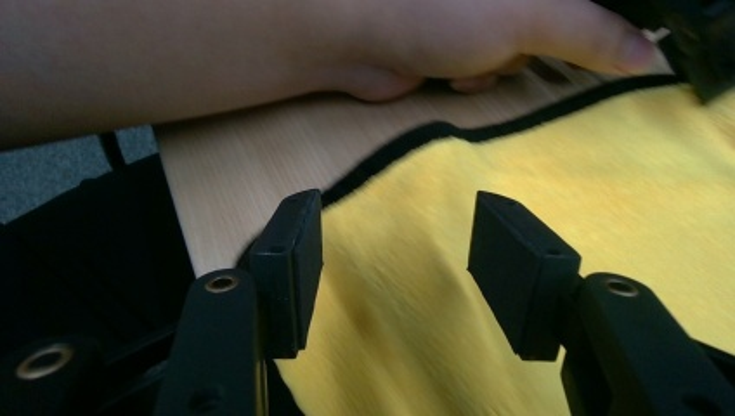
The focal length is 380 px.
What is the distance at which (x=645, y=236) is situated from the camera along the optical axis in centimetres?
15.9

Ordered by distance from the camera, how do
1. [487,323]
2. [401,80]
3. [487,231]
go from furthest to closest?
[401,80] → [487,323] → [487,231]

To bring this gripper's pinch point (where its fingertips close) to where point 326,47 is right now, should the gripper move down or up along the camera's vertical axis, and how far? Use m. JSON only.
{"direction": "up", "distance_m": 0.070}

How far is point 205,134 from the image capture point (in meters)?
0.17

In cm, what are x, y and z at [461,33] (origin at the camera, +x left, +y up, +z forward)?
(-3.6, 6.6, 14.2)

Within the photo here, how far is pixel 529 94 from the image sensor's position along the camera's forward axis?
20.3 cm

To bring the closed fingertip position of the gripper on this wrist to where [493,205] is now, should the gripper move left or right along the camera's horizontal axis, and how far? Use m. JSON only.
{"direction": "right", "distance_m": 0.022}

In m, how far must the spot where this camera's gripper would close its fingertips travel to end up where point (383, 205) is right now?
0.04

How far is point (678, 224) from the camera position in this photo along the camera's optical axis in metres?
0.16

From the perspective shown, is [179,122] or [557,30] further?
[179,122]

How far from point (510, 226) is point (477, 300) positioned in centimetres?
5.1

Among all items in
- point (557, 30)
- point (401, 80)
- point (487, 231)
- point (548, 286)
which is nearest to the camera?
point (548, 286)

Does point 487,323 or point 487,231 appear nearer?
point 487,231

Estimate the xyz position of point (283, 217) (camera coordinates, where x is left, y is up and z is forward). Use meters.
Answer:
(0.019, -0.002, 0.086)

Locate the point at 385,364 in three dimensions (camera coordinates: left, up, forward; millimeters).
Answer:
(-6, -52, 125)

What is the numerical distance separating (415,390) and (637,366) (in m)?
0.08

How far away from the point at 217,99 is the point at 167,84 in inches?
0.78

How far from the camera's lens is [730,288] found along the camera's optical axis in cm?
14.8

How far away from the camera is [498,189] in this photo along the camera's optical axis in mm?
166

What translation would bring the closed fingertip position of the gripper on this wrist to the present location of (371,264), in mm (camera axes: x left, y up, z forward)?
(7, -14, 27)

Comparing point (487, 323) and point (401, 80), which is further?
point (401, 80)

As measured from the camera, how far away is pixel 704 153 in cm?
18.7

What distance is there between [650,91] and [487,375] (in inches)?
7.54

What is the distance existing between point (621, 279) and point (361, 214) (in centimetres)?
9.8

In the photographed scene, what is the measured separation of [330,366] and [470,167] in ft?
0.34

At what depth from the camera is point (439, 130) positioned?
18.2cm

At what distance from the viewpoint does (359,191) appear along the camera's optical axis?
0.523ft
